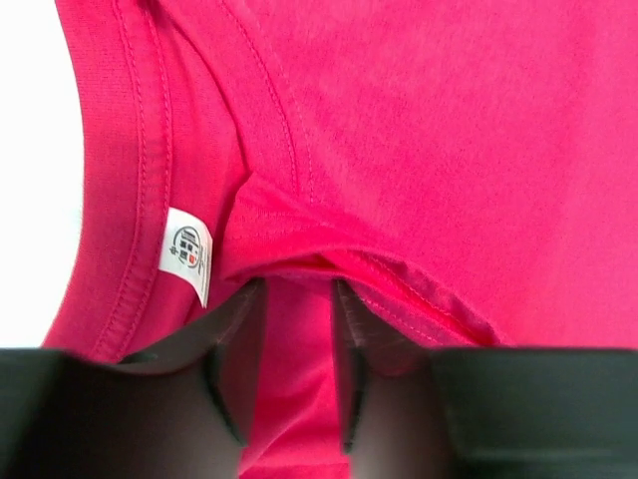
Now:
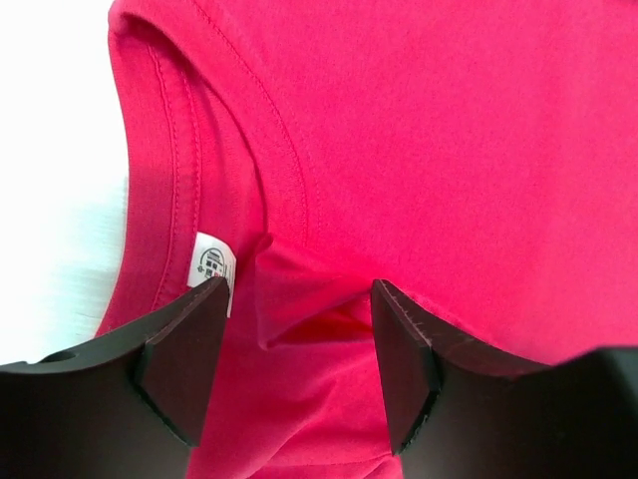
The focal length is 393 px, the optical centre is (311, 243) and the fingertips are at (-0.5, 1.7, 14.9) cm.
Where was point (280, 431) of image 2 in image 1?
[269, 429]
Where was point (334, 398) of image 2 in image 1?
[325, 393]
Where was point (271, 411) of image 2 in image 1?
[261, 406]
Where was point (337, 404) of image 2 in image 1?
[328, 399]
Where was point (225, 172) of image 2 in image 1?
[201, 136]
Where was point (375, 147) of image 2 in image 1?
[377, 110]
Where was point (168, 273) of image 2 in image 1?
[136, 256]
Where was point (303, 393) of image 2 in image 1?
[291, 388]
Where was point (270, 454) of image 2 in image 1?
[259, 453]
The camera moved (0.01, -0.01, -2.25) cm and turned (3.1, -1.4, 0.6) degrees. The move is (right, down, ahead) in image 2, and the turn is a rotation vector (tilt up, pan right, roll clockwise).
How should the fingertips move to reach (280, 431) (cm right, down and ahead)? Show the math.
Same point in image 1: (269, 429)
Lens distortion: small
Without the rotation = (269, 429) rotated by (-3.1, 1.4, -0.6) degrees = (280, 456)
Shift in y = 456 - 431 = 25 px
Pixels from centre = 456 - 243 = 213 px
Depth = (focal length · move down - pixels from centre · move ahead) / shift = (393 · (-0.01) - 213 · (-2.25)) / 25 = (-3.93 - (-479.25)) / 25 = 475.32 / 25 = 19.0 cm
Right of the camera = (x - centre x) · depth / focal length = (280 - 311) · 19.0 / 393 = -1.5 cm
Down from the camera = (y - centre y) · depth / focal length = (431 - 243) · 19.0 / 393 = 9.1 cm
From the fingertips = (right, down, depth) - fingertips = (-1.5, 9.1, 19.0) - (-0.5, 1.7, 14.9) = (-1.0, 7.4, 4.1) cm
If I closed now, would that point be between the fingertips? no
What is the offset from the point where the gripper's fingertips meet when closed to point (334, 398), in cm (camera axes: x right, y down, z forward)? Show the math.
Same point in image 1: (325, 393)
Lens distortion: small
Without the rotation = (325, 393) rotated by (-3.1, 1.4, -0.6) degrees = (337, 418)
Shift in y = 418 - 398 = 20 px
Pixels from centre = 418 - 243 = 175 px
Depth = (focal length · move down - pixels from centre · move ahead) / shift = (393 · (-0.01) - 175 · (-2.25)) / 20 = (-3.93 - (-393.75)) / 20 = 389.82 / 20 = 19.5 cm
Right of the camera = (x - centre x) · depth / focal length = (334 - 311) · 19.5 / 393 = 1.1 cm
Down from the camera = (y - centre y) · depth / focal length = (398 - 243) · 19.5 / 393 = 7.7 cm
From the fingertips = (right, down, depth) - fingertips = (1.1, 7.7, 19.5) - (-0.5, 1.7, 14.9) = (1.6, 6.0, 4.6) cm
If I closed now, would that point be between the fingertips? no
